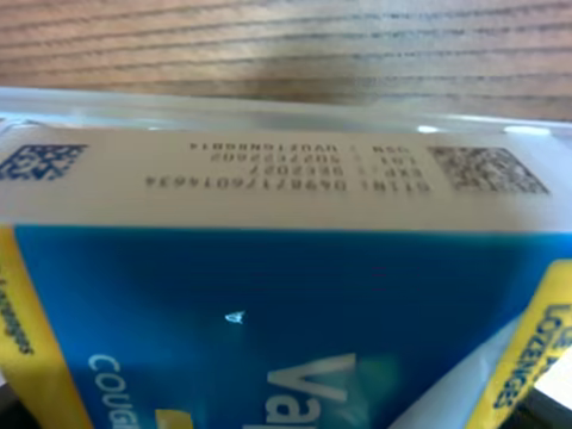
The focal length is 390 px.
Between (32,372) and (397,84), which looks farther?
(397,84)

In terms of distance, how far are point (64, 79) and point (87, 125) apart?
2.3 centimetres

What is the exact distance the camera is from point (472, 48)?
0.510ft

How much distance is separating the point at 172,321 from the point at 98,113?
160 mm

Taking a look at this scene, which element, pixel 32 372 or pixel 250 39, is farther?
pixel 250 39

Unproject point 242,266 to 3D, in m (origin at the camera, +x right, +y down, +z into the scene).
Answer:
(-0.005, 0.006, 0.043)

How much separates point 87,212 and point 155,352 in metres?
0.022

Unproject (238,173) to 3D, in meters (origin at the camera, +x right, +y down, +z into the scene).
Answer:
(-0.006, -0.005, 0.048)

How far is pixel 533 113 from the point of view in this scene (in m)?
0.160

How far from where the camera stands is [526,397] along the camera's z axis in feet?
0.206

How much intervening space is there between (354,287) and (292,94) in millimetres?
136

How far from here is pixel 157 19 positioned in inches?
6.42

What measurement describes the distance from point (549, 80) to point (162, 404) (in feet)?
0.580

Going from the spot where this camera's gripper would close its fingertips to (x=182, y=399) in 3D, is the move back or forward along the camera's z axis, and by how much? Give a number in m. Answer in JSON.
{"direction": "back", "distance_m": 0.037}

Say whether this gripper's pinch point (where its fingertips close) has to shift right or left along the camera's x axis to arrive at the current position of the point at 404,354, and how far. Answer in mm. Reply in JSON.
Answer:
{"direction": "right", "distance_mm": 22}

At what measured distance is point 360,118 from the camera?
6.58 inches

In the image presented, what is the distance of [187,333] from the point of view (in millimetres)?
49

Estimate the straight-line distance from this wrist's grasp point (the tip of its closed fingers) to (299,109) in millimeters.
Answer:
109

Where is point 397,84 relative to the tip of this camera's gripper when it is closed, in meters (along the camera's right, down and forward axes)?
(0.052, -0.088, 0.067)

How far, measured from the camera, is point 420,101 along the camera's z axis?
163 millimetres

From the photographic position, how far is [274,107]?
0.169m

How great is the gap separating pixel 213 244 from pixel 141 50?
0.159m

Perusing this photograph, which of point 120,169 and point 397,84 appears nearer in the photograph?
point 120,169

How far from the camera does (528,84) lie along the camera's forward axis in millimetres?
157

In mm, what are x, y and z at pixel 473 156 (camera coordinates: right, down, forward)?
(25, -8, 54)
